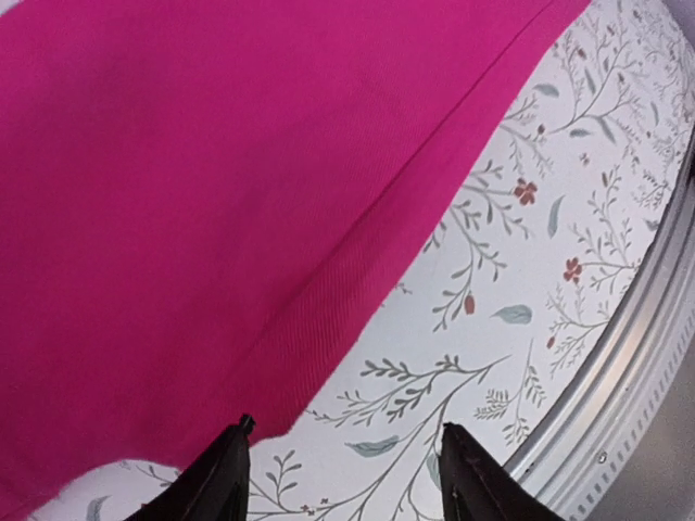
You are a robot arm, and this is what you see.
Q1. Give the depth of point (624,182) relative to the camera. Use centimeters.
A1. 23.0cm from the camera.

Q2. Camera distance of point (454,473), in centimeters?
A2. Approximately 7.9cm.

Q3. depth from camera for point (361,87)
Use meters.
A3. That's 0.172m.

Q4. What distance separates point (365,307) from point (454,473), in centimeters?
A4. Somewhere around 10.1cm.

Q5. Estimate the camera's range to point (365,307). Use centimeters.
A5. About 17.4cm.

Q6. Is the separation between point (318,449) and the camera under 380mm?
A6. yes

